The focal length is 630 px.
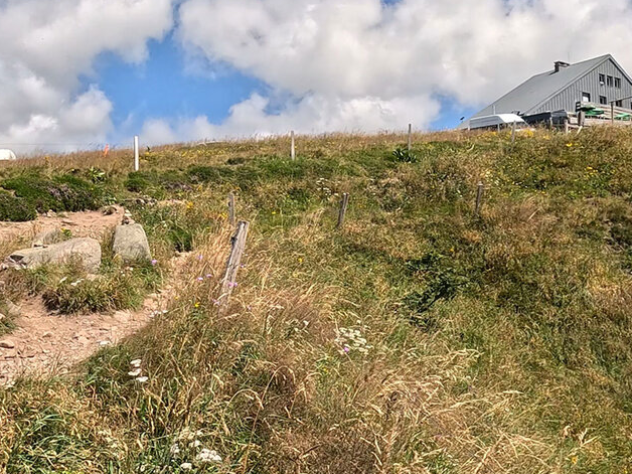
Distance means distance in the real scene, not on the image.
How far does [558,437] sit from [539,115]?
130 ft

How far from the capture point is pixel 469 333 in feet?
35.3

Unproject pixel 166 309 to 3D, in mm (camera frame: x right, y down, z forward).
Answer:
(-1678, 806, 6951)

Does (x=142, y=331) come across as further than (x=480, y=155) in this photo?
No

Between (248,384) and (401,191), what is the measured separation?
12.8m

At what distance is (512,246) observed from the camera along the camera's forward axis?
13.5 m

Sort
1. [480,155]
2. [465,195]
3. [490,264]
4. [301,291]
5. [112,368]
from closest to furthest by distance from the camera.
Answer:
[112,368] → [301,291] → [490,264] → [465,195] → [480,155]

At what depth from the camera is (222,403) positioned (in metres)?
5.05

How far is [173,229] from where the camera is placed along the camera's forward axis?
42.9 ft

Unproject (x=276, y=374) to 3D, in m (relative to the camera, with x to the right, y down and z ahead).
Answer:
(-0.35, 1.18, 5.38)

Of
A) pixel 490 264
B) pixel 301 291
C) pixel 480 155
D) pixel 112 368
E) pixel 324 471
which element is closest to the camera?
pixel 324 471

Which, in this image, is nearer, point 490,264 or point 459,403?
point 459,403

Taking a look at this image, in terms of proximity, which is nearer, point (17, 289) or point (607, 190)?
point (17, 289)

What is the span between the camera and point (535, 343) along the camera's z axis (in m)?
10.7

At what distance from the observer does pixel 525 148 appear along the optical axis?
858 inches

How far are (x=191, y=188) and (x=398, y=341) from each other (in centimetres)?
1030

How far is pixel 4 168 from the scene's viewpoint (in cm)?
1803

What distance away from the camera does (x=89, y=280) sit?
29.4ft

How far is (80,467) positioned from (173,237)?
8343 mm

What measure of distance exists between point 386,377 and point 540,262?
8.32m

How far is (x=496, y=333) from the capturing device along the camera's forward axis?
10.9 metres

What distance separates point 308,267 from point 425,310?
2313 millimetres

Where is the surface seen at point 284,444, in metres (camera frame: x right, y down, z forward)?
(-0.24, 1.53, 4.68)
